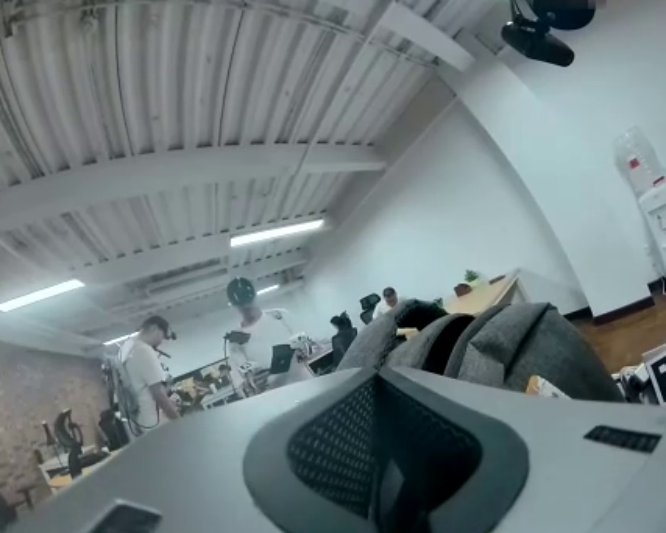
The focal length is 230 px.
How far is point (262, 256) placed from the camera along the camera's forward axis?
4.896m

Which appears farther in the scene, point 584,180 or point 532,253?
point 532,253

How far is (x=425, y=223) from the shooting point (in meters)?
2.777

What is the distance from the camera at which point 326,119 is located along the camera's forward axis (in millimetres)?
2191

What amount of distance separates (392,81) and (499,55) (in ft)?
3.631

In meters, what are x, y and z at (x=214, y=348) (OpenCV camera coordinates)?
(-2.503, 1.719, 4.744)

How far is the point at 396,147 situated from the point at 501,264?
1.919 meters

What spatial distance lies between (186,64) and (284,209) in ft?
8.310

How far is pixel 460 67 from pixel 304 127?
5.334ft

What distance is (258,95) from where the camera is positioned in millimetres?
1637

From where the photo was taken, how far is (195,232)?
10.380 feet

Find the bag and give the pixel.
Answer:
(507, 343)

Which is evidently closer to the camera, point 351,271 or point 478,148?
point 478,148

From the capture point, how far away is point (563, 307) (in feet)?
5.477

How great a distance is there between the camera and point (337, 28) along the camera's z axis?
1224mm

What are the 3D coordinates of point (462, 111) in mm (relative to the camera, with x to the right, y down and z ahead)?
(1324, -1653, 1933)

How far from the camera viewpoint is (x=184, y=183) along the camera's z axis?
1823 millimetres

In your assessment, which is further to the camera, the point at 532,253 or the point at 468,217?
the point at 468,217
